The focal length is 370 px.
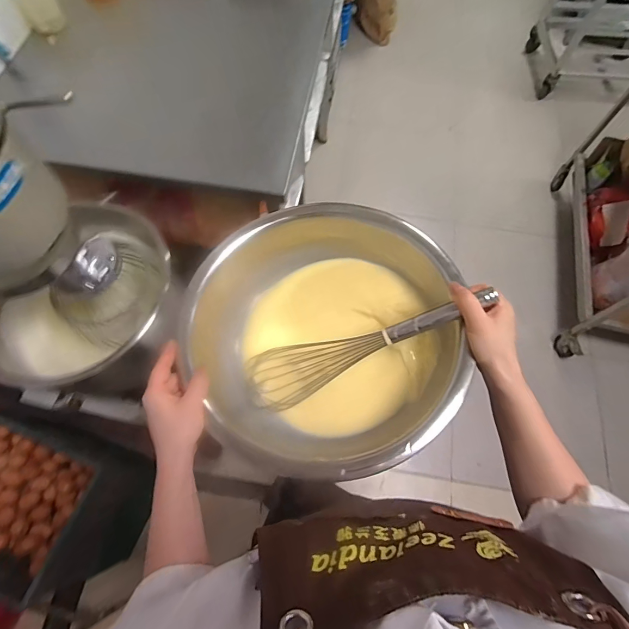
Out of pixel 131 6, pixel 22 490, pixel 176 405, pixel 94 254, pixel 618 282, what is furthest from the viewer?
pixel 618 282

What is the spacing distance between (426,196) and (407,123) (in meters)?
0.418

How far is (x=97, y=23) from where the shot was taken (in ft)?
3.805

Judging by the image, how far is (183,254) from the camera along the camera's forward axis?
3.819ft

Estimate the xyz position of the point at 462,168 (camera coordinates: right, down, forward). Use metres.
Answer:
(0.797, -0.786, 2.014)

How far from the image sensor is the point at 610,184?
1765 mm

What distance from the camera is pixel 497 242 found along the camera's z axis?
205.4 centimetres

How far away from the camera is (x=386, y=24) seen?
2271 mm

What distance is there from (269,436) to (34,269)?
1.357 ft

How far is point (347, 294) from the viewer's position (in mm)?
615

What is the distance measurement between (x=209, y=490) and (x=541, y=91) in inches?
107.89

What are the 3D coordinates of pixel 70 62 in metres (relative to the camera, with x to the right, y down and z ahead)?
(-0.736, -0.761, 1.126)

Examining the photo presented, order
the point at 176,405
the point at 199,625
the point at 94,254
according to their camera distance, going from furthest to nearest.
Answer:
1. the point at 94,254
2. the point at 176,405
3. the point at 199,625

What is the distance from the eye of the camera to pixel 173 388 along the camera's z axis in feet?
1.559

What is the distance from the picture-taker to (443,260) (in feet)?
1.740

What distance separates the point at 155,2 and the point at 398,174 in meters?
1.305

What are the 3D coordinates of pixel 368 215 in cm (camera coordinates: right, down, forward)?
(8.3, -15.3, 57.5)

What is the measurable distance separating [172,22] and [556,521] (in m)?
1.639

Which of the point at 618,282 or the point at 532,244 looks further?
the point at 532,244

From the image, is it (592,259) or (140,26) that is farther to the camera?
(592,259)

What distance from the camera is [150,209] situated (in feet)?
3.554

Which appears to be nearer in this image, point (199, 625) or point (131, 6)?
point (199, 625)

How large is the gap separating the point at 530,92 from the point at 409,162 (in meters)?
0.899
